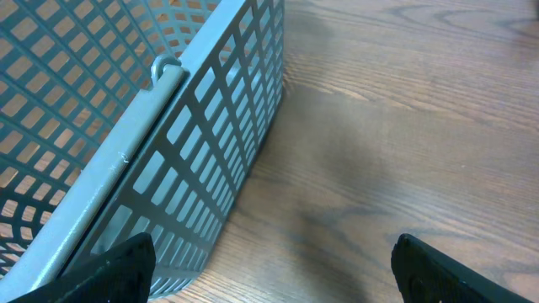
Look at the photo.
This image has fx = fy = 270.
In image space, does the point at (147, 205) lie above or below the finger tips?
In the camera image, the point at (147, 205) is above the finger tips.
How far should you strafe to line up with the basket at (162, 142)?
My estimate is 55mm left.
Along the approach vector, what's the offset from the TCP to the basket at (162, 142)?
Roughly 57mm.
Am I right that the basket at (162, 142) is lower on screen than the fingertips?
No.
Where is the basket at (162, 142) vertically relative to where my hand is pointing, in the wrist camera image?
About 15mm up.
